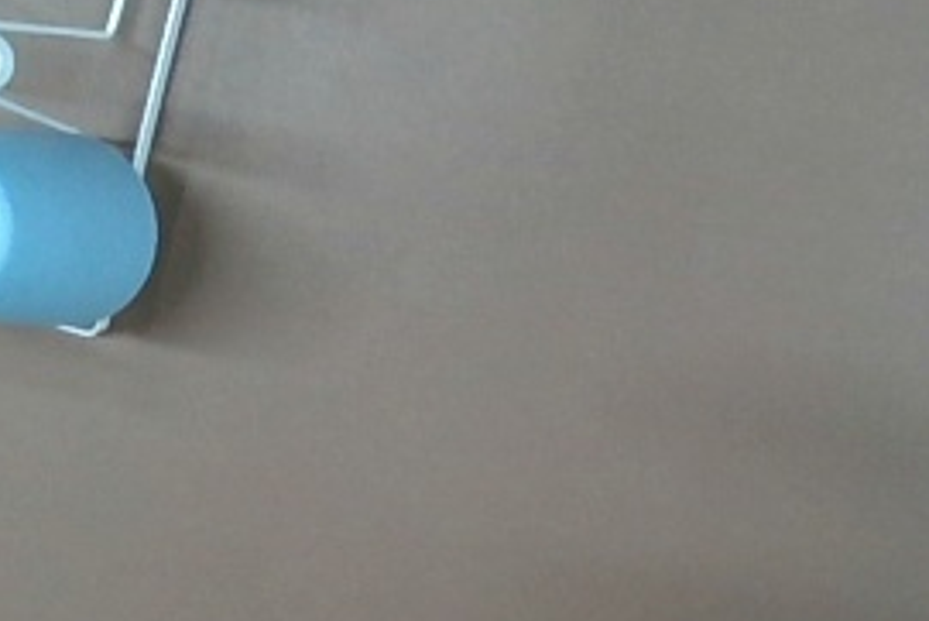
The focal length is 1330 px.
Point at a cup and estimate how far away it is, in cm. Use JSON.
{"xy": [11, 235], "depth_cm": 44.2}
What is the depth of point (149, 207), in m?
0.54
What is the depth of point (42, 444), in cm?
61.3
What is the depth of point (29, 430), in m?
0.61
